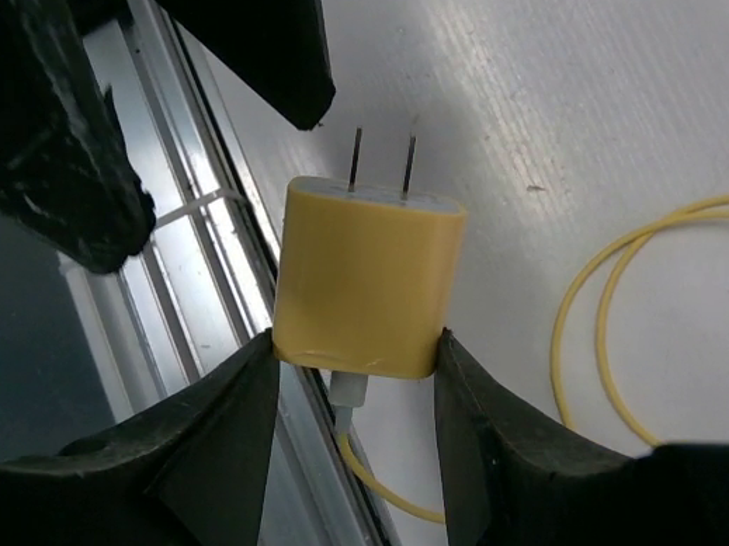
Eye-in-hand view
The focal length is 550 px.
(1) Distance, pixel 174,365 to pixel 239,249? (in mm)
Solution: Straight line: 60mm.
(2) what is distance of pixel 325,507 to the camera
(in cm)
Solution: It's about 23.0cm away.
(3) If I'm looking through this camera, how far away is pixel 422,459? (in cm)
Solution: Around 22.4cm.
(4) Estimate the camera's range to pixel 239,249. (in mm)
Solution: Its depth is about 247mm.
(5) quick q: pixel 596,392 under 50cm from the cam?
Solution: yes
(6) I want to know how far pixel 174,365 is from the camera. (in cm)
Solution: Estimated at 24.8cm.
